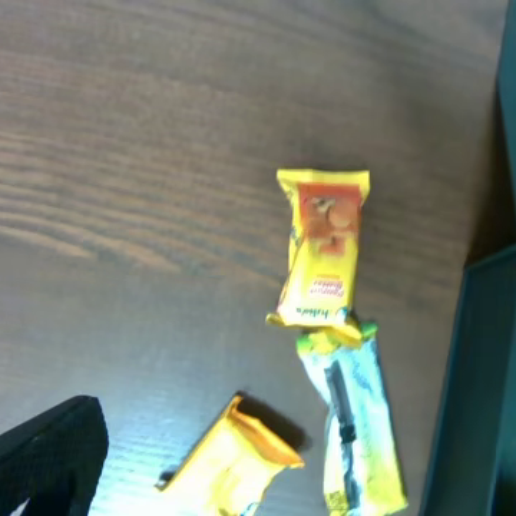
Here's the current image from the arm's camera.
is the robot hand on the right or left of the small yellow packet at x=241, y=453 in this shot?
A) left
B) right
B) right
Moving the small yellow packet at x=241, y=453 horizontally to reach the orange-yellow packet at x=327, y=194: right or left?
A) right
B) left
A) right
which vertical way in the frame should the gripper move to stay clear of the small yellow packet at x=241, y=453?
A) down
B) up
B) up
